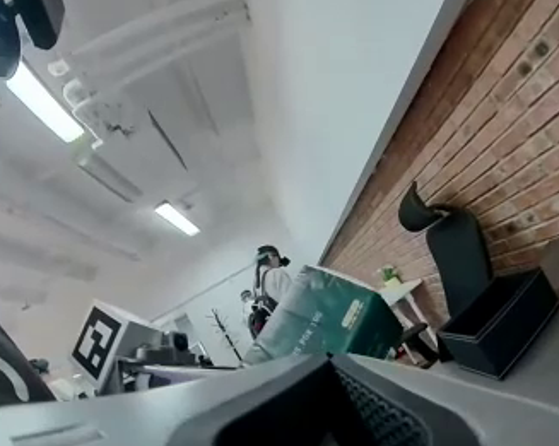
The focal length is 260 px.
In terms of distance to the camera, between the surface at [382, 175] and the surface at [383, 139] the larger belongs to the surface at [382, 175].
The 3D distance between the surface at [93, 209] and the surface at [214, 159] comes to 1.75 m.
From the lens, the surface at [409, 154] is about 1.01 m away.
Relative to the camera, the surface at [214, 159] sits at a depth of 3.23 m.
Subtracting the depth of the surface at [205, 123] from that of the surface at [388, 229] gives -1.15 m.
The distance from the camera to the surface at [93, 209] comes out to 3.20 m.
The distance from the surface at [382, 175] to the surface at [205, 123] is 2.05 m.
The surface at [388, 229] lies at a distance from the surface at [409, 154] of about 0.63 m.
